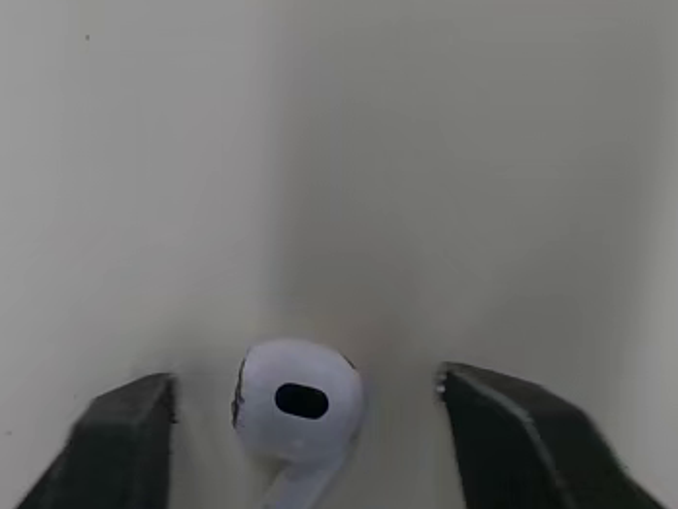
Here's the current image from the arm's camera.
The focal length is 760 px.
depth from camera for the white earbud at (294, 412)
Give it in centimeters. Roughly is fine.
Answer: 10 centimeters
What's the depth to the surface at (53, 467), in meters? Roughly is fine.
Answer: 0.07 meters
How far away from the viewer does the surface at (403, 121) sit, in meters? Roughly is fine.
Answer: 0.10 meters
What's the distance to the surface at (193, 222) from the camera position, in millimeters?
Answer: 97 millimeters
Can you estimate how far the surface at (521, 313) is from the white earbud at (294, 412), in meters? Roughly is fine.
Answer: 0.03 meters
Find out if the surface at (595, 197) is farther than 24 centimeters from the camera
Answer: no
